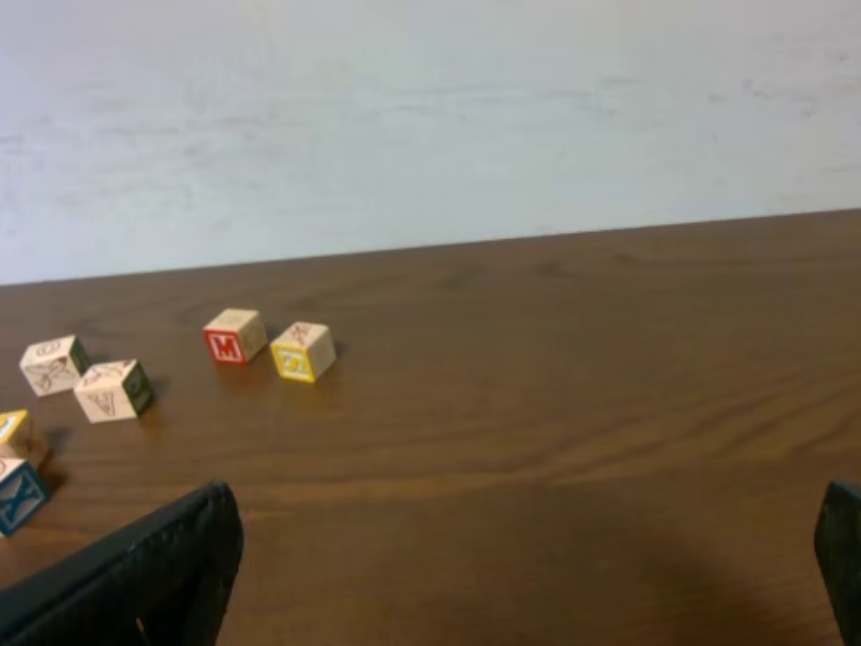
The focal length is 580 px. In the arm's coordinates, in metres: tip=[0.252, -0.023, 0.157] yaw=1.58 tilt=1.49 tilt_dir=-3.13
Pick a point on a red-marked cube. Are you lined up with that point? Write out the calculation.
Red-marked cube: at (234, 331)
Going straight down, the gripper lands: below the picture
Error right in the picture ~ -0.219 m
Error up in the picture ~ 0.299 m
Picture right, in the arm's axes = (cos(yaw), sin(yaw)) = (cos(1.58), sin(1.58)) = (-0.009, 1.000)
Picture up, in the arm's axes = (-sin(yaw), cos(yaw)) = (-1.000, -0.009)
Move = error right * picture right + error up * picture up = -0.219 * (-0.009, 1.000) + 0.299 * (-1.000, -0.009) = (-0.297, -0.222) m
Goal = tip + move = (0.252, -0.023) + (-0.297, -0.222) = (-0.045, -0.245) m
Length of the move = sqrt((-0.297)**2 + (-0.222)**2) = 0.371 m
Lined up (within 0.02 m)? 0.371 >= 0.02, so no
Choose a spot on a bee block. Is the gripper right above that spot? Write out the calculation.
Bee block: at (112, 392)
Going straight down, the gripper lands: below the picture
Error right in the picture ~ -0.280 m
Error up in the picture ~ 0.242 m
Picture right, in the arm's axes = (cos(yaw), sin(yaw)) = (cos(1.58), sin(1.58)) = (-0.009, 1.000)
Picture up, in the arm's axes = (-sin(yaw), cos(yaw)) = (-1.000, -0.009)
Move = error right * picture right + error up * picture up = -0.280 * (-0.009, 1.000) + 0.242 * (-1.000, -0.009) = (-0.239, -0.282) m
Goal = tip + move = (0.252, -0.023) + (-0.239, -0.282) = (0.013, -0.305) m
Length of the move = sqrt((-0.239)**2 + (-0.282)**2) = 0.370 m
Lined up (within 0.02 m)? 0.370 >= 0.02, so no
